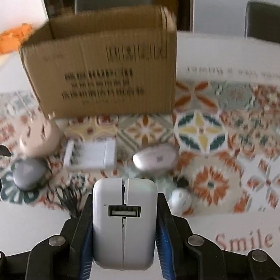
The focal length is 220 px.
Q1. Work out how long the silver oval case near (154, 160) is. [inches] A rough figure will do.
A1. Around 2 inches.

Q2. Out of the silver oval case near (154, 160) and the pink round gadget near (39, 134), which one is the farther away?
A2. The pink round gadget.

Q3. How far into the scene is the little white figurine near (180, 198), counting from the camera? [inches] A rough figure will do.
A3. Around 9 inches.

